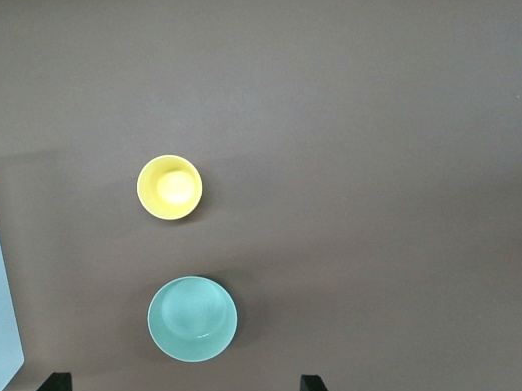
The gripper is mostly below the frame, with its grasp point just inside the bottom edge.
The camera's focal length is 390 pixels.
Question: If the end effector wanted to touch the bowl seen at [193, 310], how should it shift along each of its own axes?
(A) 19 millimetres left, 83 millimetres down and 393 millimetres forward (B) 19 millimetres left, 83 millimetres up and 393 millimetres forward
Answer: A

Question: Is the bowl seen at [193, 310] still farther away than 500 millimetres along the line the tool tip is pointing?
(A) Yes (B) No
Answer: B

